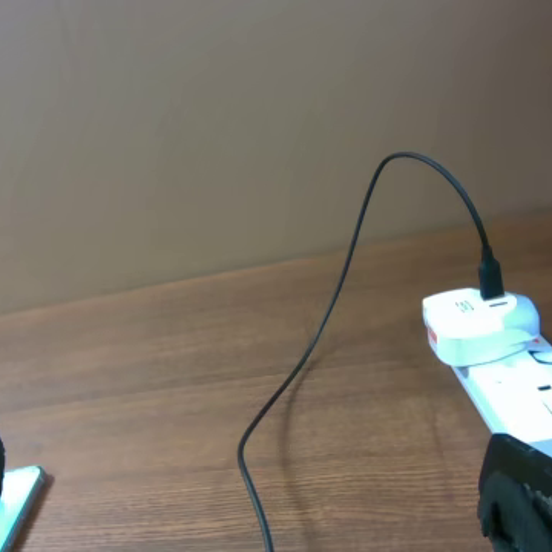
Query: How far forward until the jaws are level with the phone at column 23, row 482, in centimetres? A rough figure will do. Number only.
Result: 20
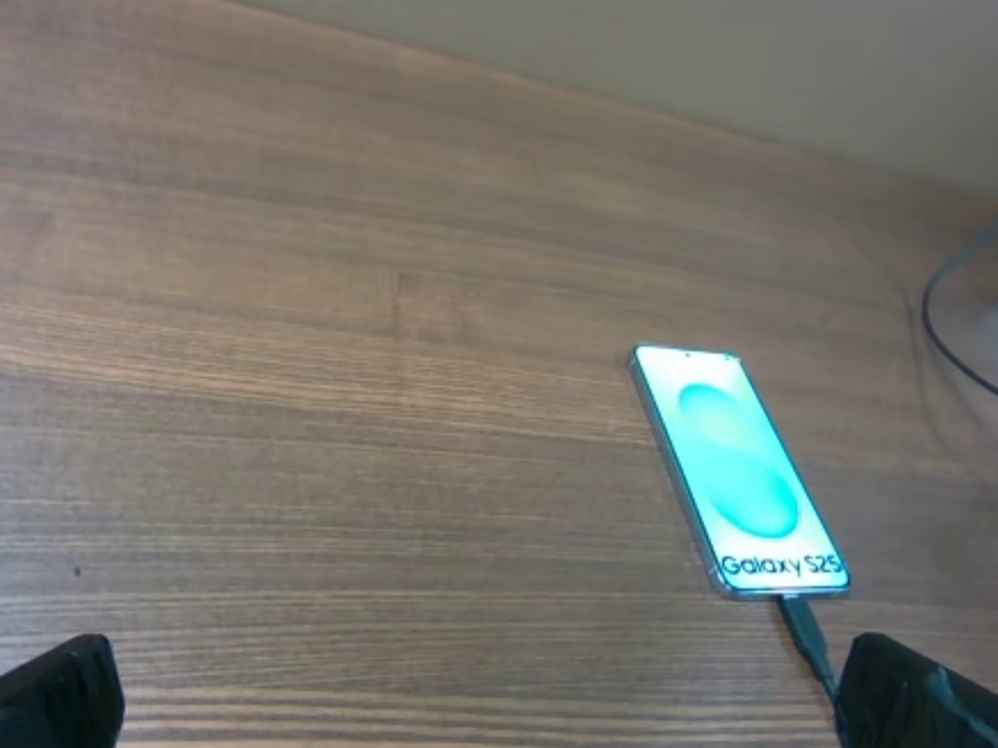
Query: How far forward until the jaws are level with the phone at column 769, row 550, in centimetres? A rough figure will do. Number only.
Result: 20
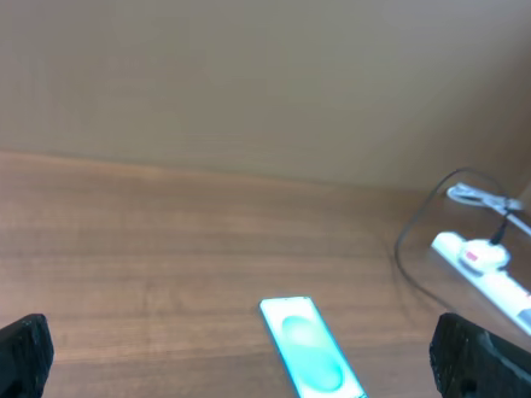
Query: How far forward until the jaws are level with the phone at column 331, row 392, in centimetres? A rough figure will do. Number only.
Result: 18
